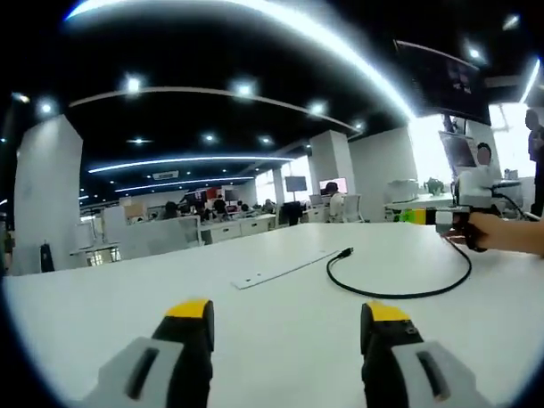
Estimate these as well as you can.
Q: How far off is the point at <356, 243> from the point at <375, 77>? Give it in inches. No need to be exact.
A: That's roughly 110 inches.
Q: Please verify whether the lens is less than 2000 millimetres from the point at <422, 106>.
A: no
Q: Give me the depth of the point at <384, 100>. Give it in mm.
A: 3022 millimetres or so.
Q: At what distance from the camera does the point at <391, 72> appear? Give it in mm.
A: 2068 millimetres.
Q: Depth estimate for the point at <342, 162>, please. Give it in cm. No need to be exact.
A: I'd estimate 427 centimetres.
